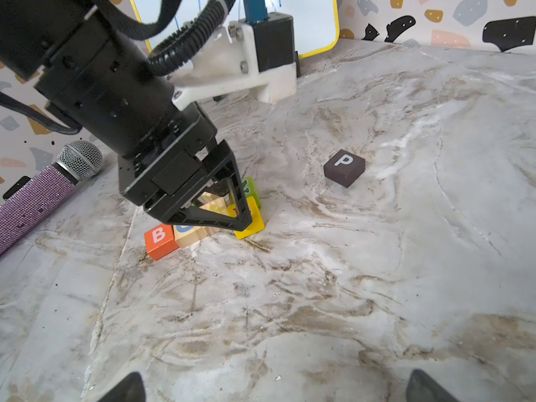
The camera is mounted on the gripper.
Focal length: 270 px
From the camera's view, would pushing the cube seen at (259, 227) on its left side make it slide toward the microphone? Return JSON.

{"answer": "no"}

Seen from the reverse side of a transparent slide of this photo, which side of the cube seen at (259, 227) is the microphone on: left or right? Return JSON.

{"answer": "right"}

